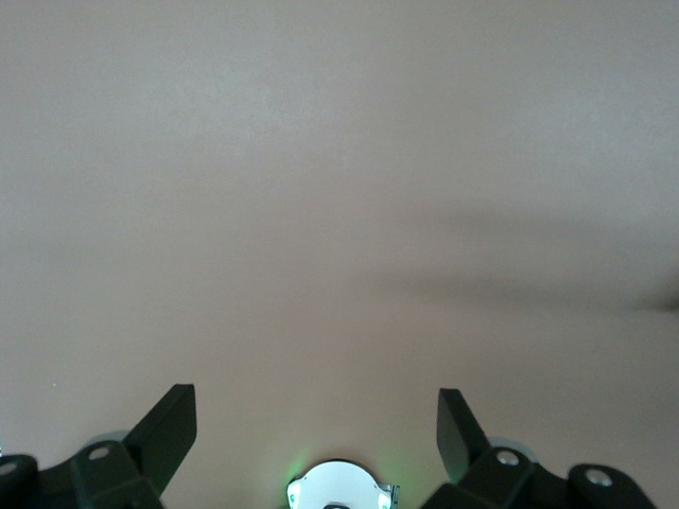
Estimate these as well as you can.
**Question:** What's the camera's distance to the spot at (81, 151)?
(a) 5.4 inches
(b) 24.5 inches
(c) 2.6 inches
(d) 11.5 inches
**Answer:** b

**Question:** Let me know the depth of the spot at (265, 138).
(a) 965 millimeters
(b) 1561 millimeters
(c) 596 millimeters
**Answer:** c

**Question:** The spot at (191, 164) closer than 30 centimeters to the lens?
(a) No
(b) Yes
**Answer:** a

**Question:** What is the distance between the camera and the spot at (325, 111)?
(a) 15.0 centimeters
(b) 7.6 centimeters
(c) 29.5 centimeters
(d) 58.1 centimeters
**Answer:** d

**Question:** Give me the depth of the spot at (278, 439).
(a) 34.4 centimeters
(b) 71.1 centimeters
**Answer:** b

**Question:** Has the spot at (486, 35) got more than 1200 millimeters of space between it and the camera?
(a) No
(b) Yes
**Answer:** a

